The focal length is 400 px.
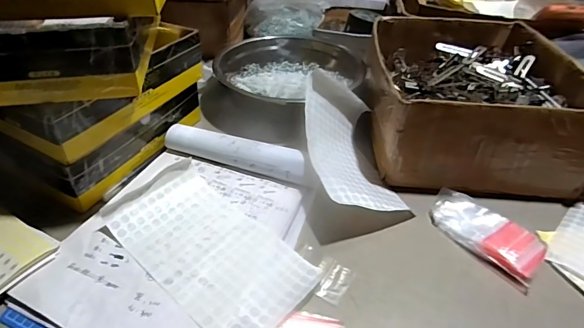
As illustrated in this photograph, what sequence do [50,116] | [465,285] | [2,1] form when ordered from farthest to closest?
[465,285] > [50,116] > [2,1]

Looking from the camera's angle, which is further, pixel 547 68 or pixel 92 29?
pixel 547 68

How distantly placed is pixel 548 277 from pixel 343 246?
8.15 inches

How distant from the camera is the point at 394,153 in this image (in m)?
0.514

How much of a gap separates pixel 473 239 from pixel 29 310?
0.458 m

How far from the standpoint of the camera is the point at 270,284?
1.321ft

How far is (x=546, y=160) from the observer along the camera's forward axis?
51.7cm

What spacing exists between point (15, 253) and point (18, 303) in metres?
0.052

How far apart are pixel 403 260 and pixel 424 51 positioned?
436 mm

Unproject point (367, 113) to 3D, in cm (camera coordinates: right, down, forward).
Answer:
(11.4, -7.8, 62.7)

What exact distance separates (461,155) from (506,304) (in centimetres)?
17.9

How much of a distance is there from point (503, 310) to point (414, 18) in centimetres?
49.4

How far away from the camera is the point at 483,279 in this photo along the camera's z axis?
436mm

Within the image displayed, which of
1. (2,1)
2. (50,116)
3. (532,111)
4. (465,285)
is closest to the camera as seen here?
(2,1)

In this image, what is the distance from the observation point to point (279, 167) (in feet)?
1.676

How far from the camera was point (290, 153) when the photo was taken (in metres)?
0.515

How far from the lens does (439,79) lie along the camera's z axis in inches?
26.70

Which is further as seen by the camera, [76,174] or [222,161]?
[222,161]

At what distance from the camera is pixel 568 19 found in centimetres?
71.1

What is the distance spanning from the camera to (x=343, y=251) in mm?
455

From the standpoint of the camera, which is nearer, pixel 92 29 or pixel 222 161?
pixel 92 29

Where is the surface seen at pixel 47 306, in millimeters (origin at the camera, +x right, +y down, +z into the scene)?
(-228, 133, 362)

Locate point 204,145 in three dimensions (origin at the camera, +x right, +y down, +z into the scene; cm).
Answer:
(-12.1, -2.6, 54.0)
